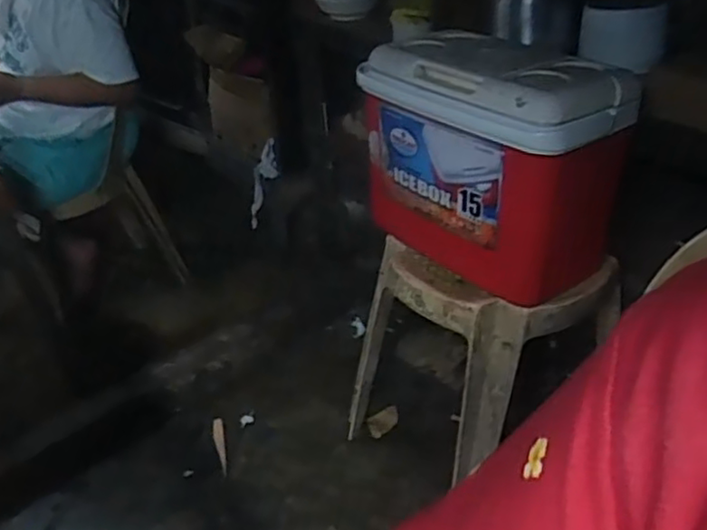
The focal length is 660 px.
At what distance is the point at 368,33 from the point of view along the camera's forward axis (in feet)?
4.869

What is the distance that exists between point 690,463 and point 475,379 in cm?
87.5

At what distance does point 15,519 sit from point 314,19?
1.204 meters

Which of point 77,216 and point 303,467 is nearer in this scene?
point 303,467

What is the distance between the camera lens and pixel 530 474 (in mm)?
217

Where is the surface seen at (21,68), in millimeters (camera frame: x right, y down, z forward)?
(-735, -435, 1458)

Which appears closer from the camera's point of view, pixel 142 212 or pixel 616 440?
pixel 616 440

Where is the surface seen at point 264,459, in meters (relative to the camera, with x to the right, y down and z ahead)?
(-0.168, 0.370, 1.252)

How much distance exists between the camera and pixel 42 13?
1.408 meters

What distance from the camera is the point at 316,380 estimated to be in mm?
1434

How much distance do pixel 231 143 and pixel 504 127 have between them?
1344mm

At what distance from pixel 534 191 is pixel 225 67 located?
1.105 metres

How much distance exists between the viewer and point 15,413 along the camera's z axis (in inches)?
63.87

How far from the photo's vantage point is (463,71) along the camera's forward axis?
2.934ft

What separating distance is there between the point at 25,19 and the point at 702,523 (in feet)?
5.296

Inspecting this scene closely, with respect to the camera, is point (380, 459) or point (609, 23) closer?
point (609, 23)

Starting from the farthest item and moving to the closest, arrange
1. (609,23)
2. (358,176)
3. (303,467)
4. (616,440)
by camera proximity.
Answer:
1. (358,176)
2. (303,467)
3. (609,23)
4. (616,440)

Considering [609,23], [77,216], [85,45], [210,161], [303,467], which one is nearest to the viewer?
[609,23]

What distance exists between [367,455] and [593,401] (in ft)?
3.642

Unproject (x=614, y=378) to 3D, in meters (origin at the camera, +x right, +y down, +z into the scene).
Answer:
(0.074, 0.032, 0.186)

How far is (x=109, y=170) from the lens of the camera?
1654 millimetres

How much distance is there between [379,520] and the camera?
44.86 inches

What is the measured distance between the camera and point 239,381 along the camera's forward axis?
1.392 meters
